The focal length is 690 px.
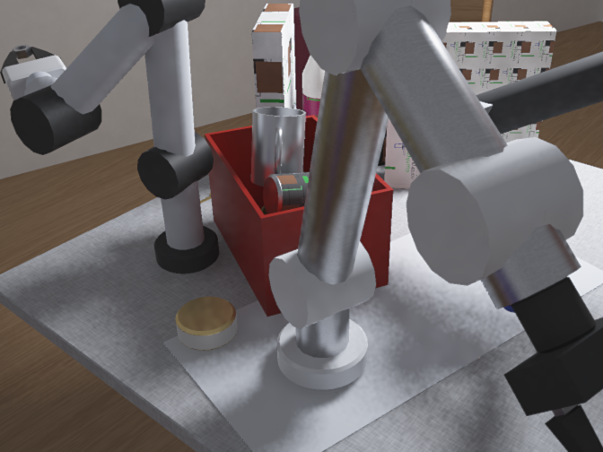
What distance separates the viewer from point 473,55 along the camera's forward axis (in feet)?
4.214

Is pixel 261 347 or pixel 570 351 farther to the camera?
pixel 261 347

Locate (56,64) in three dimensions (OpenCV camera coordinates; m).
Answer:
(-0.366, -0.242, 1.034)

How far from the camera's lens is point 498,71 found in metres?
1.299

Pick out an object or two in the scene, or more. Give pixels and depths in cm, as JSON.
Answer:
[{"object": "can", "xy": [206, 323], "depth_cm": 95.6}, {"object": "mug", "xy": [276, 142], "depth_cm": 101.3}]

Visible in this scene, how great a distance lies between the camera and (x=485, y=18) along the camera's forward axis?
7.990 ft

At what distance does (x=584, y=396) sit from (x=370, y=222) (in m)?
0.555

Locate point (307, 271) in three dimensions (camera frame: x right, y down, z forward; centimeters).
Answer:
(0.7, 5.4, 81.8)

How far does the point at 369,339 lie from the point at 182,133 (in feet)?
1.320

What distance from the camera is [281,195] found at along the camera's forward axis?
99.4cm

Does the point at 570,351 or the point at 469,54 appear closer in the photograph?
the point at 570,351

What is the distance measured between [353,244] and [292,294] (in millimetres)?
106

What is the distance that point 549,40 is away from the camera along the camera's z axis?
126.7 centimetres

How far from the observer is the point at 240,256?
43.43 inches

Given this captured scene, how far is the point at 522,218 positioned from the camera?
49.7 cm

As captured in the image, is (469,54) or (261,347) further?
(469,54)

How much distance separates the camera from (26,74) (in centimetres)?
101.1

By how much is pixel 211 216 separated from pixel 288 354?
0.442 metres
